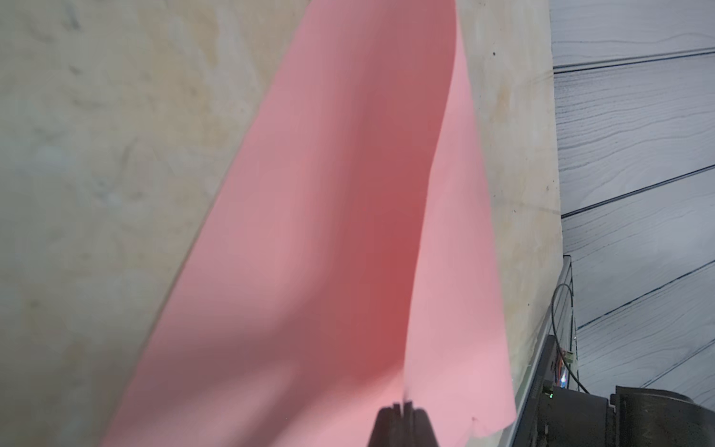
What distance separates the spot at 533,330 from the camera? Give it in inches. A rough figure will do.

14 in.

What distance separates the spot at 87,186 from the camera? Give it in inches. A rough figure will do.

3 in.

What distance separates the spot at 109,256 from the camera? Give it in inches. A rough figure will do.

3 in.

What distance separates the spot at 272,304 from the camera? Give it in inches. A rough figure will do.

4 in.

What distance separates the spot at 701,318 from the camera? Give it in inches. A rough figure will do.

18 in.

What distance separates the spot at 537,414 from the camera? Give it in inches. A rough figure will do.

11 in.

